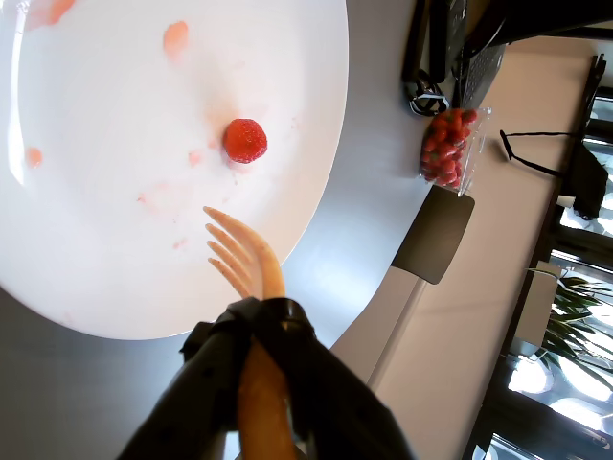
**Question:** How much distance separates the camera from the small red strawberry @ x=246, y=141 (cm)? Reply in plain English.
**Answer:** The depth of the small red strawberry @ x=246, y=141 is 20.8 cm.

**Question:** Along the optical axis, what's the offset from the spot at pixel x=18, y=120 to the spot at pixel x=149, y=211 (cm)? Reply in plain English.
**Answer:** The camera's distance to the spot at pixel x=149, y=211 is greater than its distance to the spot at pixel x=18, y=120 by 5.9 cm.

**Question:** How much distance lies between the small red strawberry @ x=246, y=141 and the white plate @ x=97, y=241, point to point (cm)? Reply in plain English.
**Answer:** The vector from the small red strawberry @ x=246, y=141 to the white plate @ x=97, y=241 has a length of 10.4 cm.

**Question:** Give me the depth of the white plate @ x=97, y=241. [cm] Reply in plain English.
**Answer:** The estimated depth of the white plate @ x=97, y=241 from the camera is 16.3 cm.

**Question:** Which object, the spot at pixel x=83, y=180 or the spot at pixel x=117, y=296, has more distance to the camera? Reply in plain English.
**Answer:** Out of the spot at pixel x=83, y=180 and the spot at pixel x=117, y=296, the one further from the camera is the spot at pixel x=117, y=296.

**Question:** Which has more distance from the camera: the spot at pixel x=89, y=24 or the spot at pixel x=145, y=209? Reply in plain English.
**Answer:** Of the spot at pixel x=145, y=209 and the spot at pixel x=89, y=24, the more distant from the viewpoint is the spot at pixel x=145, y=209.

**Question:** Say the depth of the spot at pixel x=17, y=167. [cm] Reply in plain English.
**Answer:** The distance from the camera to the spot at pixel x=17, y=167 is 12.8 cm.

